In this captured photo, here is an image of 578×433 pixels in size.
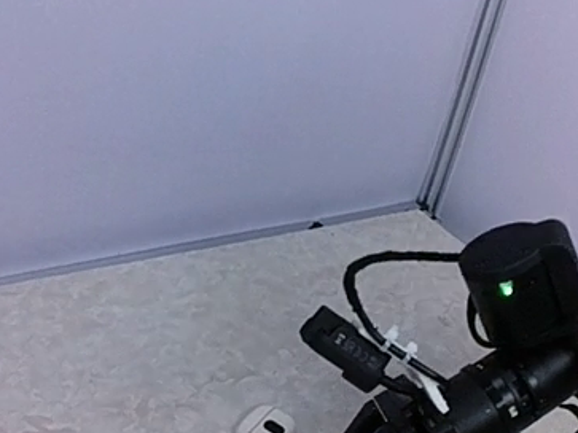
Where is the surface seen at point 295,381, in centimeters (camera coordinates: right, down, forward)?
(0.5, 16.6, 55.3)

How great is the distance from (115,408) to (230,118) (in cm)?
37.2

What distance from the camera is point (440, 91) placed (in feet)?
2.861

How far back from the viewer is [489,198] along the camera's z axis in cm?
89.2

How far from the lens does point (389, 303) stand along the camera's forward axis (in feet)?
2.275

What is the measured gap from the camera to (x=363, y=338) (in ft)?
1.038

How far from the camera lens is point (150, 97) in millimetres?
615

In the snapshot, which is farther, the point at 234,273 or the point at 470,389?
the point at 234,273

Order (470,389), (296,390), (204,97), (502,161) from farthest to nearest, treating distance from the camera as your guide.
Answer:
(502,161), (204,97), (296,390), (470,389)

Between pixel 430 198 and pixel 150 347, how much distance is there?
1.987 feet

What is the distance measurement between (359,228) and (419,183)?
19.1 cm

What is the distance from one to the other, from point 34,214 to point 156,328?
196 millimetres

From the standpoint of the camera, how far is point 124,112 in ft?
1.990

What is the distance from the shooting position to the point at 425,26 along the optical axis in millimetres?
780

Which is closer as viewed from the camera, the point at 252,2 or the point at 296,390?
the point at 296,390

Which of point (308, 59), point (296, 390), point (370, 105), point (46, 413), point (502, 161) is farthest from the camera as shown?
point (502, 161)

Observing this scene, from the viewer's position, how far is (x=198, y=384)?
0.526 meters

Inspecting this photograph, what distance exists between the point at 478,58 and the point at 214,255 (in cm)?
52.3

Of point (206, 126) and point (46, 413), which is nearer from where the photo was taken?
point (46, 413)

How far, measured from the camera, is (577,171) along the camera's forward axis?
747 mm

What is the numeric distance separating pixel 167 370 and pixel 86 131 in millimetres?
271

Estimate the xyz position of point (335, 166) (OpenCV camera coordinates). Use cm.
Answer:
(6.8, -7.4, 83.1)

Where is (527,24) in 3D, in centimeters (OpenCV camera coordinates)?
(36.4, -29.8, 78.0)
